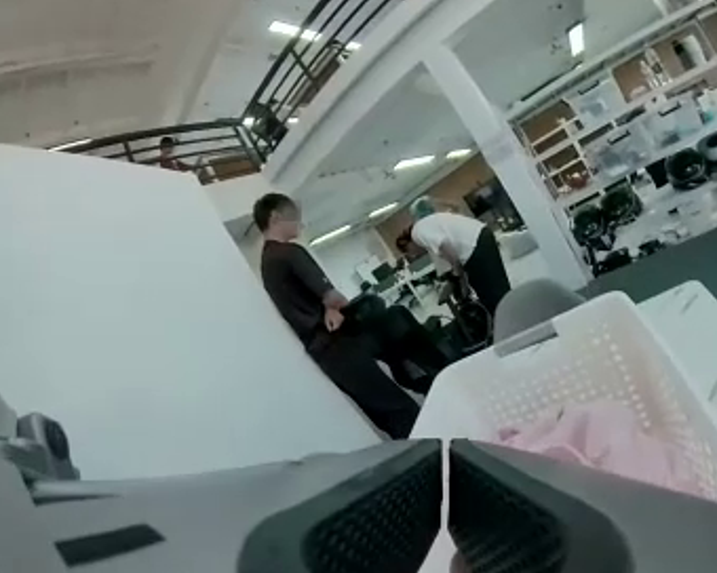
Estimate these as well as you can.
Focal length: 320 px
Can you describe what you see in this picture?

A tilted view of an indoor workspace shows my gripper near a white plastic basket holding pink fabric, with people beyond it, shelves of bins and equipment on the right, and a railed upper level.

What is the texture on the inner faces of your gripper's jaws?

They are black with a fine, grid-like texture.

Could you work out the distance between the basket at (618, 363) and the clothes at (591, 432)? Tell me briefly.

The distance separating the basket at (618, 363) and the clothes at (591, 432) is roughly 0.4 feet.

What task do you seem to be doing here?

Possibly handling laundry in a basket

